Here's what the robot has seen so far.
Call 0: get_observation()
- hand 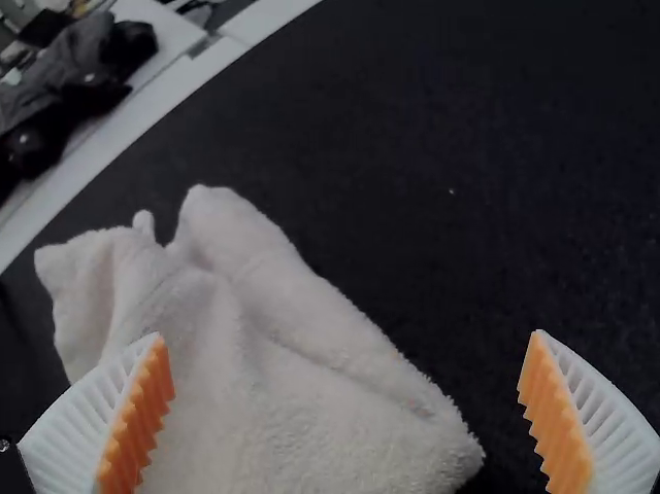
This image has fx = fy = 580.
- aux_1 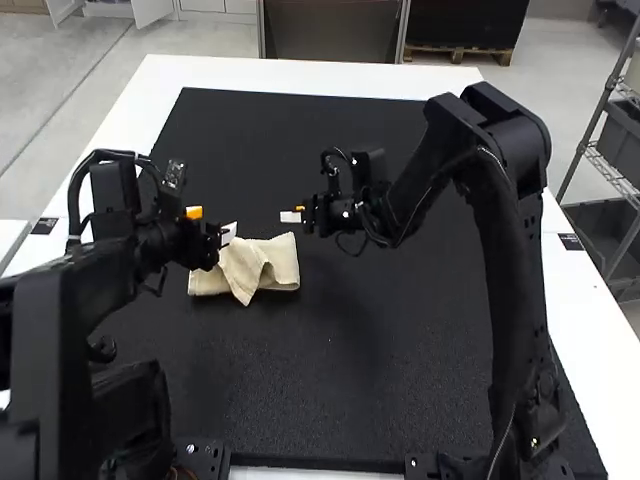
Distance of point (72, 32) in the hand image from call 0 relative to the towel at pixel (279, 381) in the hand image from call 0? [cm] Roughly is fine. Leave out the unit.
82
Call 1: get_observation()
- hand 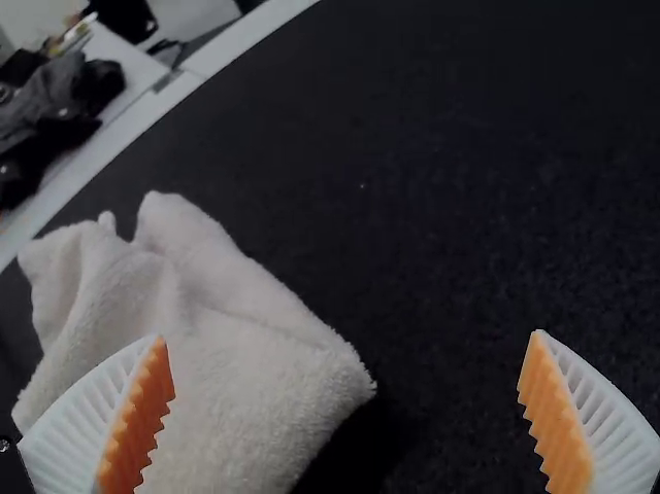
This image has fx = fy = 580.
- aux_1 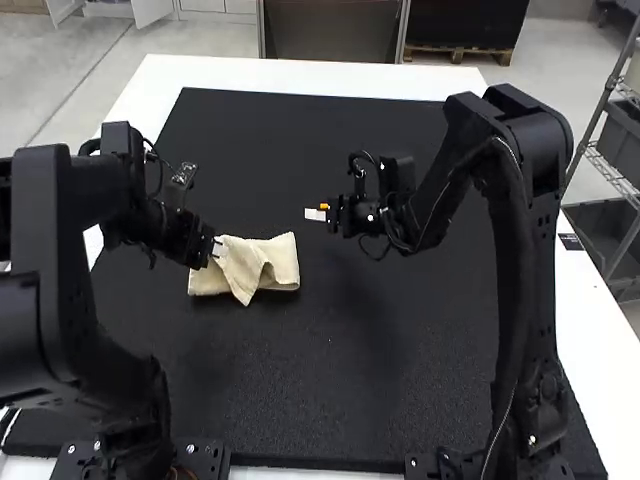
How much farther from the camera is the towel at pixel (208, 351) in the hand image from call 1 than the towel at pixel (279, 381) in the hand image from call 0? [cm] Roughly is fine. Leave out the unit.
3
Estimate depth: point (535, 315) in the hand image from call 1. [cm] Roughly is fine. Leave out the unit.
19
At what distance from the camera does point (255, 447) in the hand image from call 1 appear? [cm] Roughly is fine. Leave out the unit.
17
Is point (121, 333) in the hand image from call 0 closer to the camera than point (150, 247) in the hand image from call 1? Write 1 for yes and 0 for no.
1
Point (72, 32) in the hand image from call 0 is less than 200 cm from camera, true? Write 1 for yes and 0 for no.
1
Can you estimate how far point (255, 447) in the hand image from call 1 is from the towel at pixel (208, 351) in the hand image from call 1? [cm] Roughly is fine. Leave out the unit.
5
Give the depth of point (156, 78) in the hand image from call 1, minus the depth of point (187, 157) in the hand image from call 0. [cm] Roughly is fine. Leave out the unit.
32
